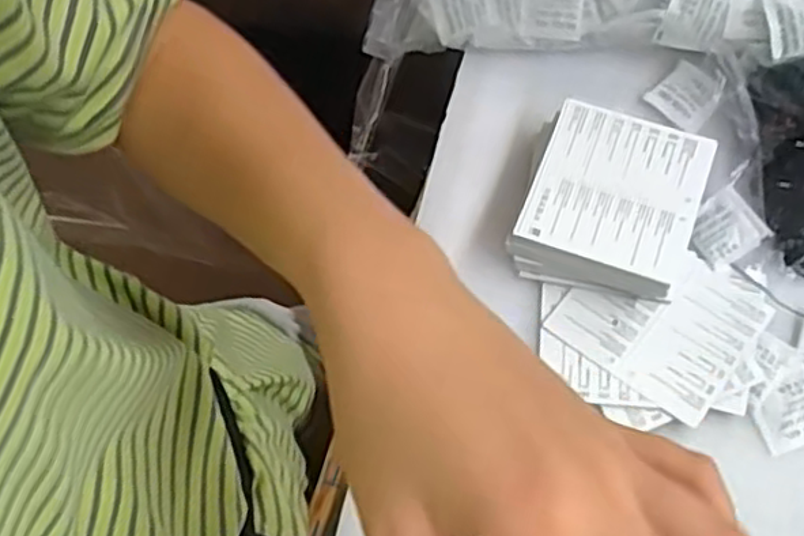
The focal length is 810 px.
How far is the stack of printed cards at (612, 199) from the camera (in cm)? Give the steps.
Edges: (637, 117), (586, 286)
True size: about 10.2 cm
Apparent size = sqrt((637 - 586)^2 + (286 - 117)^2) = 177 px
Distance from the camera = focal length * true size / apparent size = 810 * 10.2 / 177 = 46.7 cm
